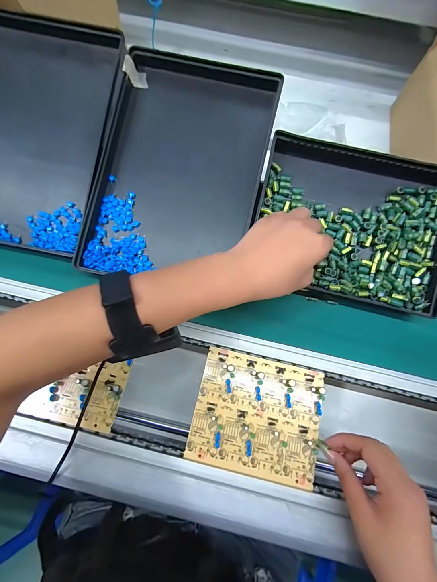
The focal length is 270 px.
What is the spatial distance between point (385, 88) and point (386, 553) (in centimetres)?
90.7

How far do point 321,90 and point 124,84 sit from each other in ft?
1.605

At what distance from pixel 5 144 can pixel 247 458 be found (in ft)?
1.559

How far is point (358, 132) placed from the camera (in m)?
0.577

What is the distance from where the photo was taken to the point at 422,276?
1.021 ft

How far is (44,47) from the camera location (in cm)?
33.9

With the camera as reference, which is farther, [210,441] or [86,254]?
[86,254]

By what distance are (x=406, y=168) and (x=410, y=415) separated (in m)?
0.353

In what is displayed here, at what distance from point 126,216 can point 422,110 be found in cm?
54.3

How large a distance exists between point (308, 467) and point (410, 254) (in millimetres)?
268

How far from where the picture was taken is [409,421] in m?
0.405

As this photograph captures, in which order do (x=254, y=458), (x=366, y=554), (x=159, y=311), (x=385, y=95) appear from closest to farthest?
1. (x=159, y=311)
2. (x=366, y=554)
3. (x=254, y=458)
4. (x=385, y=95)

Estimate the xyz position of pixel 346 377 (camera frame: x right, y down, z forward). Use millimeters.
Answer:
(154, 104, 320)

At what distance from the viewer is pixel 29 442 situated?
27.0 centimetres

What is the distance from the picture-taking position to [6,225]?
1.118 ft

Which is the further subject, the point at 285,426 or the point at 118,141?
the point at 118,141

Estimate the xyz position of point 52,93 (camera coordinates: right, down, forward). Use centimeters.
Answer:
(-21.4, -25.5, 34.3)

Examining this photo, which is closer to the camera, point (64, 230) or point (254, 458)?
point (254, 458)

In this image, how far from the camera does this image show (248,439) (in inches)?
11.38

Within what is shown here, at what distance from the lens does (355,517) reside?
23.6cm

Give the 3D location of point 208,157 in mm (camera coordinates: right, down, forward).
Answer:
(-13, -169, 336)

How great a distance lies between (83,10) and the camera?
0.450m

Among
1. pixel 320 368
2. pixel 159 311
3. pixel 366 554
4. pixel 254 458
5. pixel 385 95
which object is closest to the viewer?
pixel 159 311
